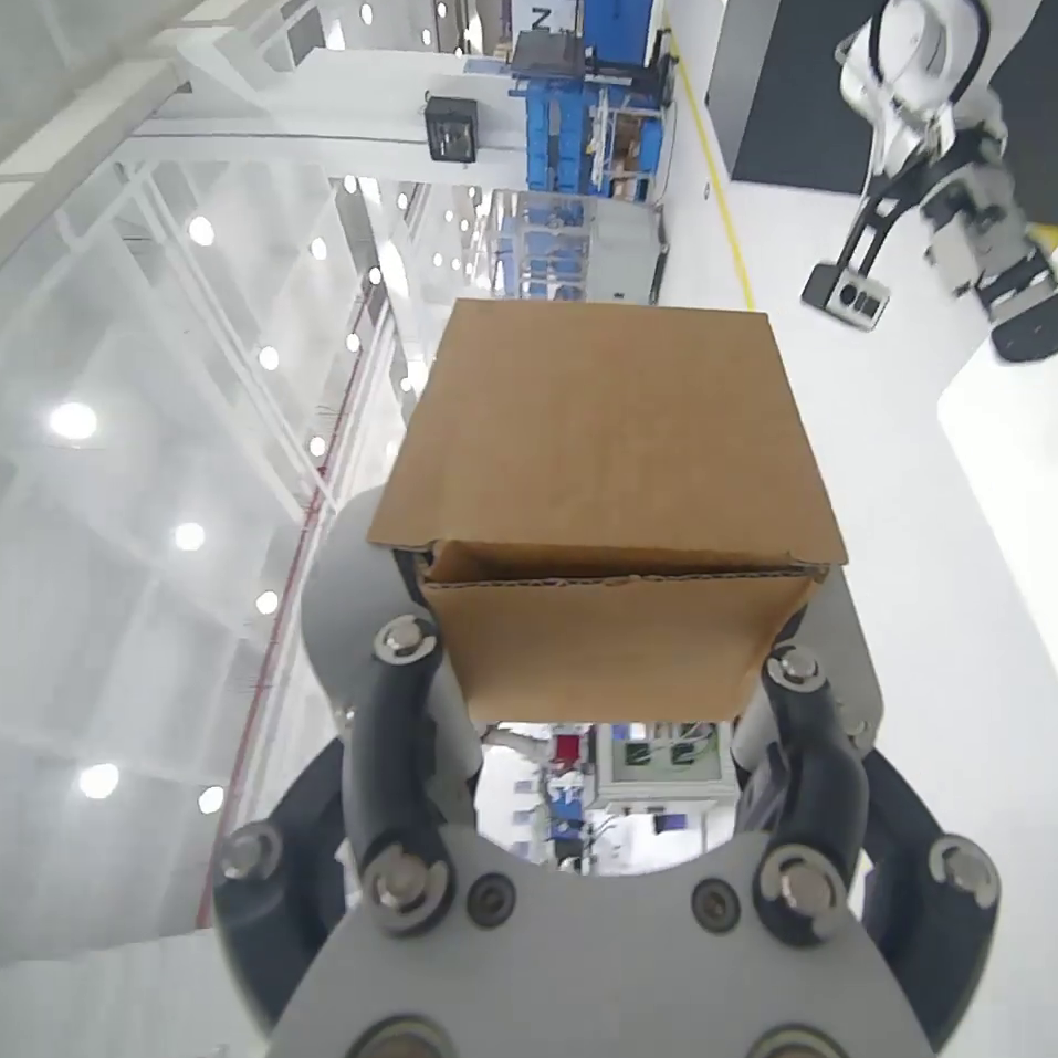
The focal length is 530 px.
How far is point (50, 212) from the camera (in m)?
3.977
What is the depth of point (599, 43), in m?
5.166
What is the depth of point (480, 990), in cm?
5.1
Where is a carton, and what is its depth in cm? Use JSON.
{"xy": [608, 452], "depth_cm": 10.5}
